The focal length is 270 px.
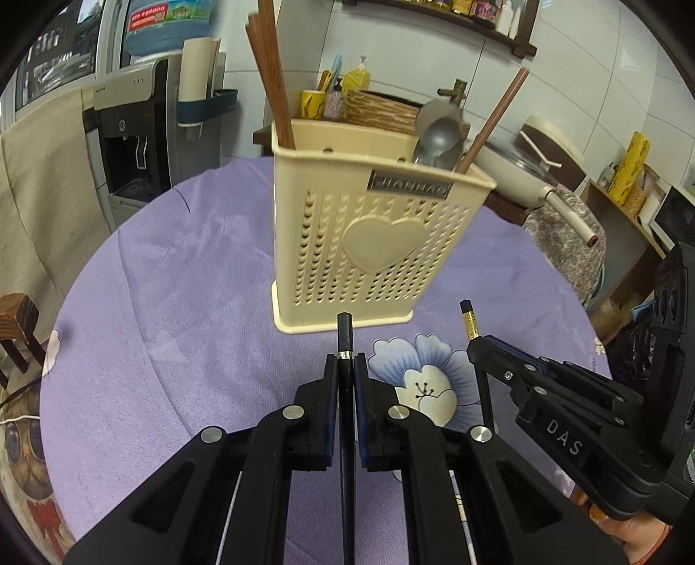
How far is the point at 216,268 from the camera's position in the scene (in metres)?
0.250

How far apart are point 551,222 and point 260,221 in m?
0.744

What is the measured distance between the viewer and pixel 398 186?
0.134 meters

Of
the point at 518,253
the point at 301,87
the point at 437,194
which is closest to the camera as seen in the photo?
the point at 437,194

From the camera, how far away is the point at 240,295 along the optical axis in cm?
23.4

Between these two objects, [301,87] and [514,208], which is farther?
[301,87]

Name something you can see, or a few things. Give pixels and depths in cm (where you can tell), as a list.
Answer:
- water dispenser (130, 144)
- metal spoon (439, 135): 15.8 cm
- black chopstick (344, 335): 13.1 cm
- cream perforated utensil holder (369, 244): 16.3 cm

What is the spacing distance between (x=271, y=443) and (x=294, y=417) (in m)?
0.013

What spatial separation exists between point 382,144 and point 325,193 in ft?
0.281

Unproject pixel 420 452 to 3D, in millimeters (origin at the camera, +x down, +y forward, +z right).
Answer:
(43, 60, 20)

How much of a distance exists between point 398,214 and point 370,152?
0.220 ft

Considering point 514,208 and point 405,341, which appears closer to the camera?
point 405,341

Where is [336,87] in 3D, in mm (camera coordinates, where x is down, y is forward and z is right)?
(-741, 752, -38)

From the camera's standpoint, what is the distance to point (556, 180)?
0.547 m

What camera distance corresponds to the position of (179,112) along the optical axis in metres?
0.438

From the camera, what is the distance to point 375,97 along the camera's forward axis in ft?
1.758

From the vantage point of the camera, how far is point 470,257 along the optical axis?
354 mm

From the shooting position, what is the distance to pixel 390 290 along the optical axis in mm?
212
